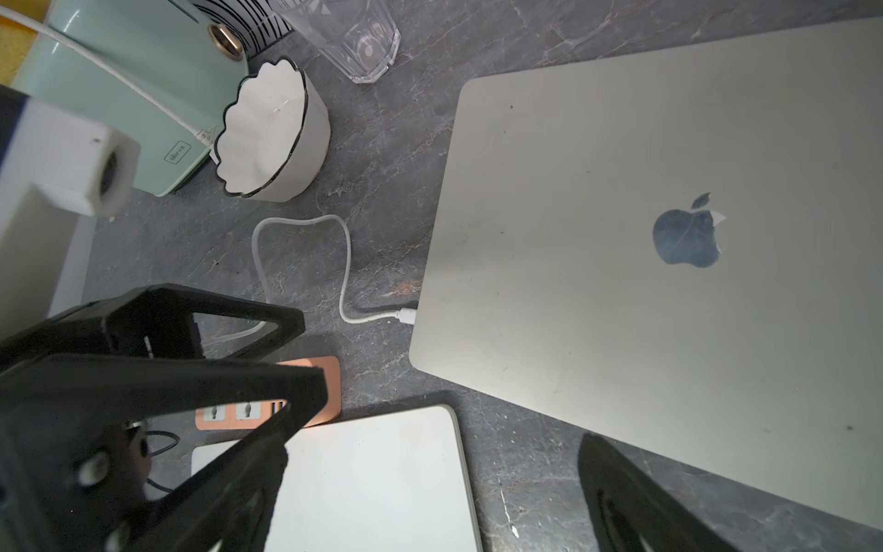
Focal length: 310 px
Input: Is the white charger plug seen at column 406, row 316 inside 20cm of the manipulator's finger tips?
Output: yes
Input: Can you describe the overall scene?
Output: A closed silver laptop lies on a dark grey, veined surface with a white cable plugged into its side. Around it are a white bowl with a dark wavy rim, a clear glass, a mint-green object, an orange power strip and a flat white slab. Black gripper parts reach in from the left and bottom.
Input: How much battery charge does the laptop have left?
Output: The photo can't show the laptop's battery level, since its lid is closed.
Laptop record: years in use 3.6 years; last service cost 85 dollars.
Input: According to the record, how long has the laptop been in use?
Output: The laptop has been in use for 3.6 years.
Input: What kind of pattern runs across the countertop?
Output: Pale, marble-like veins
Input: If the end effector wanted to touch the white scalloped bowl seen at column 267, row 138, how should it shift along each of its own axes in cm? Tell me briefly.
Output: Shift 20cm left, 6cm up and 33cm forward.
